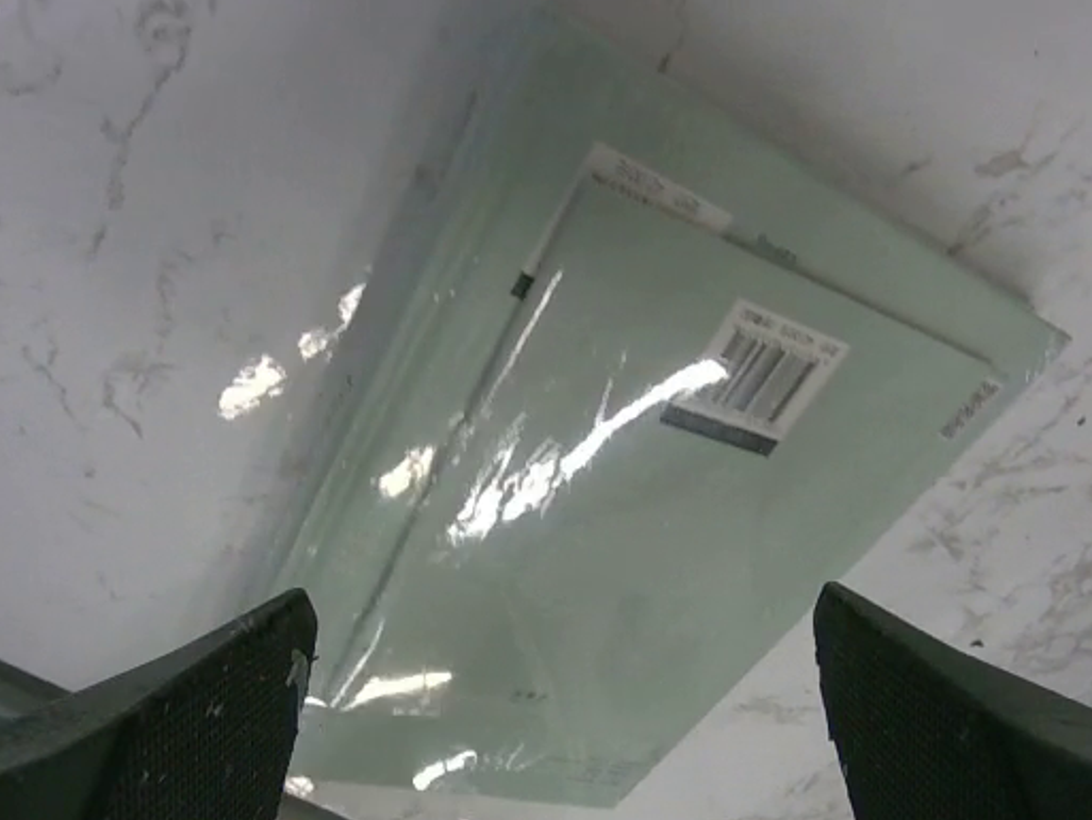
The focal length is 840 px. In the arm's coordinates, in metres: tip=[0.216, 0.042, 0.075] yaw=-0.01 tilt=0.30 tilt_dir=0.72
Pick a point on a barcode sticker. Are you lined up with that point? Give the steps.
Barcode sticker: pixel (778, 361)
Where the gripper would land: (514, 447)
Gap right in the image ≈ 0.060 m
Gap up in the image ≈ 0.015 m
Image right, in the arm's axes = (cos(yaw), sin(yaw)) = (cos(-0.01), sin(-0.01)) = (1.000, -0.010)
Image up, in the arm's axes = (-sin(yaw), cos(yaw)) = (0.010, 1.000)
Move = gap right × image right + gap up × image up = 0.060 × (1.000, -0.010) + 0.015 × (0.010, 1.000) = (0.060, 0.014) m
Goal = tip + move = (0.216, 0.042) + (0.060, 0.014) = (0.276, 0.056) m
Length of the move = √(0.060² + 0.014²) = 0.062 m
Lined up (within 0.02 m)? 0.062 ≥ 0.02, so no
